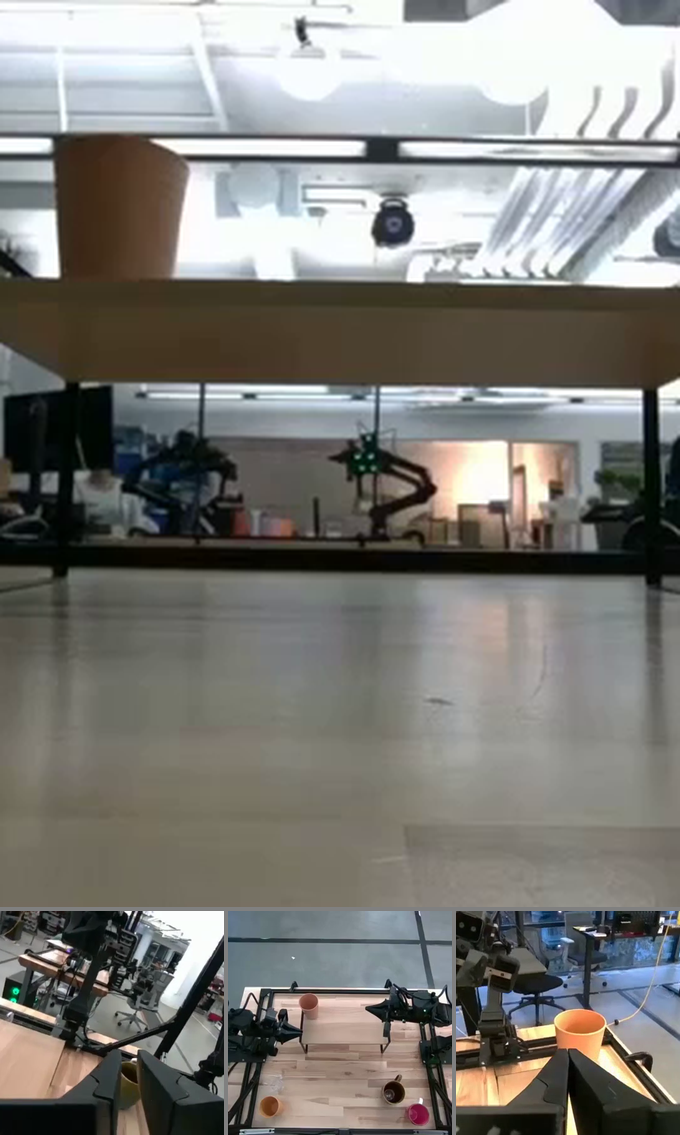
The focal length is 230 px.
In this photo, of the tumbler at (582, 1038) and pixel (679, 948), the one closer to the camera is the tumbler at (582, 1038).
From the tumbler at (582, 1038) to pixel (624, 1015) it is 257 centimeters.
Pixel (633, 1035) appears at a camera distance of 247 centimeters.
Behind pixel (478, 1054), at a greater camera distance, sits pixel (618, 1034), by 177 centimeters.
